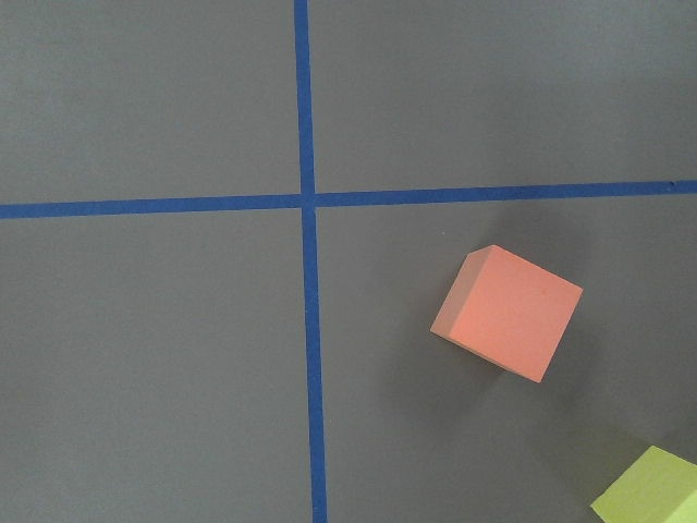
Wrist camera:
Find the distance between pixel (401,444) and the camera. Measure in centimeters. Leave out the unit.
35.3

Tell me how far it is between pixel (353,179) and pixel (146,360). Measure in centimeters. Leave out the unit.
19.4

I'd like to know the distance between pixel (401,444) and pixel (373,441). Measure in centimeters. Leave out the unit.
2.0

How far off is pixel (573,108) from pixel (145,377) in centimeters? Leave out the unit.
36.3

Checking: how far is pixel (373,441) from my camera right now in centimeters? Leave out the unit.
35.3

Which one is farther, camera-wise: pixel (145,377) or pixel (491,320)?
pixel (145,377)

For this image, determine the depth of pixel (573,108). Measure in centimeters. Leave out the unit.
37.0

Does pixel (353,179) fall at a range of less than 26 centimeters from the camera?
no

